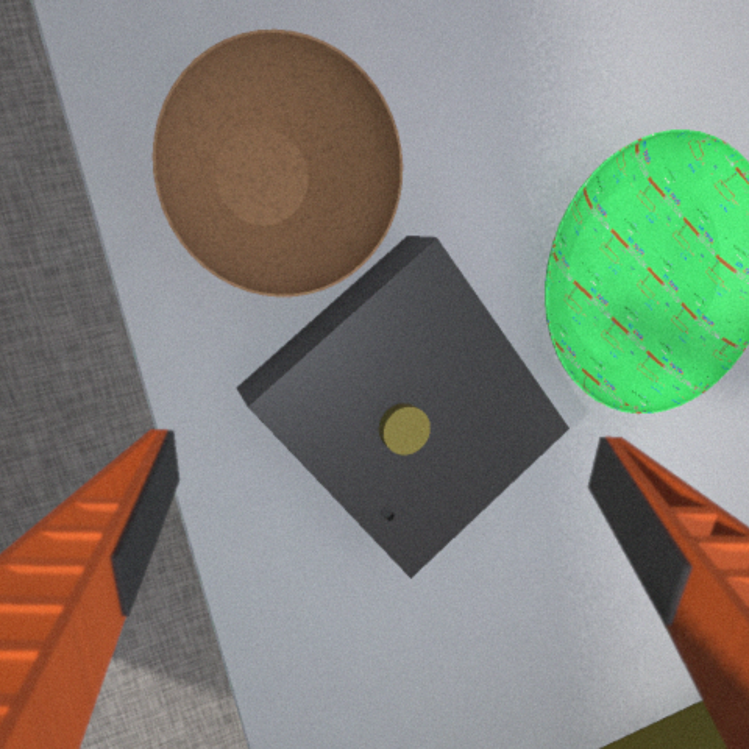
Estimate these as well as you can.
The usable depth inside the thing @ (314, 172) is 2.6 inches.
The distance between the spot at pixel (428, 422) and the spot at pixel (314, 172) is 7.2 inches.
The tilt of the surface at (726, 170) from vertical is 54°.
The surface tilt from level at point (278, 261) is 55°.
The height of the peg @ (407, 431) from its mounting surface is 0.4 inches.
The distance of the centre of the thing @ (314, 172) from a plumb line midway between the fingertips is 3.2 inches.
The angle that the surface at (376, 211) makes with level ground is 71°.
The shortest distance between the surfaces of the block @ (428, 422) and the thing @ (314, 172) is 1.1 inches.
